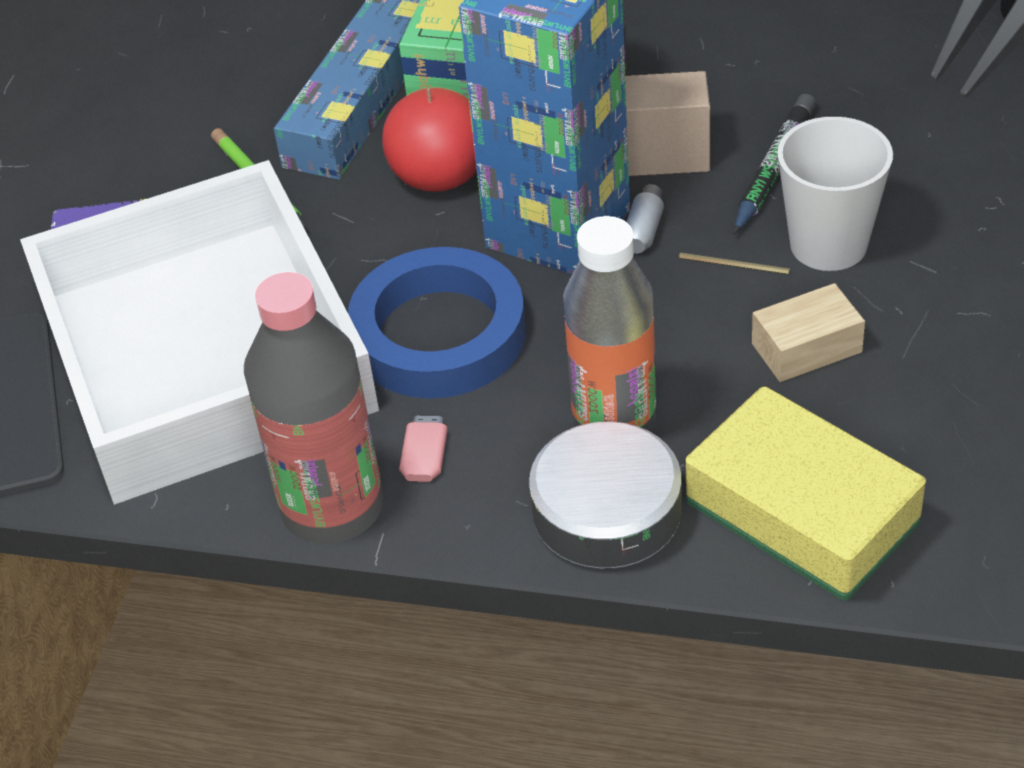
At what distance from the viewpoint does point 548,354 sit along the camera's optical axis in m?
1.16

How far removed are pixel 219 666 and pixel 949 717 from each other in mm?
747

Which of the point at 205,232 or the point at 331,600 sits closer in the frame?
the point at 205,232

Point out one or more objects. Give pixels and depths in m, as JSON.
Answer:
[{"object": "can", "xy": [606, 494], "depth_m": 1.031}]

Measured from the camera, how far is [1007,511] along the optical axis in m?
1.05

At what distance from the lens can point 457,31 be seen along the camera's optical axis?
4.150ft

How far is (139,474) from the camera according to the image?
1090 mm

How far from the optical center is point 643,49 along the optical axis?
1.36 meters

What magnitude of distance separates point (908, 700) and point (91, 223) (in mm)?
1032

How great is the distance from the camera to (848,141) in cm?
117.6

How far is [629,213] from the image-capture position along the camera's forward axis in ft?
3.99

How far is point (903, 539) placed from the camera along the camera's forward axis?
103.6 centimetres

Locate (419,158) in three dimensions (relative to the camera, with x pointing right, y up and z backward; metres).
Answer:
(-0.061, 0.148, -1.224)

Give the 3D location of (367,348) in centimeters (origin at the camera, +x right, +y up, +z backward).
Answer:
(-8.8, 2.2, -113.7)

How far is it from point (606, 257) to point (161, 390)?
0.32 m

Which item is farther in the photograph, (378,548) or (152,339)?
(152,339)

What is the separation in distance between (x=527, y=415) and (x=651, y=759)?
80.8cm
